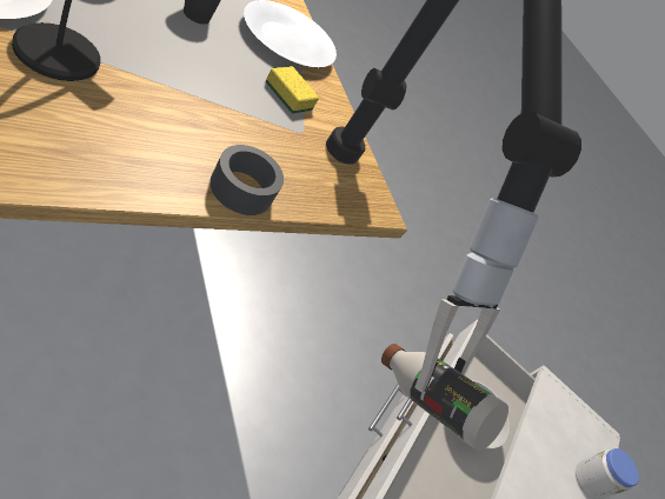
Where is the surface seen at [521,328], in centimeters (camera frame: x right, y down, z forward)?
(79.6, 33.3, 231.2)

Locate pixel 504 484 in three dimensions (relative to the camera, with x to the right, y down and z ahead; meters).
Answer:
(0.356, 0.486, 1.146)

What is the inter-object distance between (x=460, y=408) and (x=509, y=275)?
155mm

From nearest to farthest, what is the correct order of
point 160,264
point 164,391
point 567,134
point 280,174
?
point 567,134 → point 280,174 → point 164,391 → point 160,264

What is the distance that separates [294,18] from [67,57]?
57.7 centimetres

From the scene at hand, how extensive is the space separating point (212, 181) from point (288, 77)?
33.9cm

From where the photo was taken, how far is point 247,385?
157.4 cm

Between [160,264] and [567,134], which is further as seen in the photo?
[160,264]

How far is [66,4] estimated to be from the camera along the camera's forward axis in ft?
2.624

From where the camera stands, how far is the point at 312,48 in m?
1.244

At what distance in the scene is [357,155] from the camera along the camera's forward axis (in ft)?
3.404

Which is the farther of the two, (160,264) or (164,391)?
(160,264)

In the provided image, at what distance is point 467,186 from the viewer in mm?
2794

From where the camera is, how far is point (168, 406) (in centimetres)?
143.6

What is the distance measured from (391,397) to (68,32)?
100.2 cm

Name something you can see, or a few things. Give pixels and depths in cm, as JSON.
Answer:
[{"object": "plate", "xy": [290, 33], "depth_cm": 123.7}, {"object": "sponge", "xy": [292, 90], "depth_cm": 105.3}]

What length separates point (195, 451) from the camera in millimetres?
1402

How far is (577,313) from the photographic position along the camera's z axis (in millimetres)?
2577
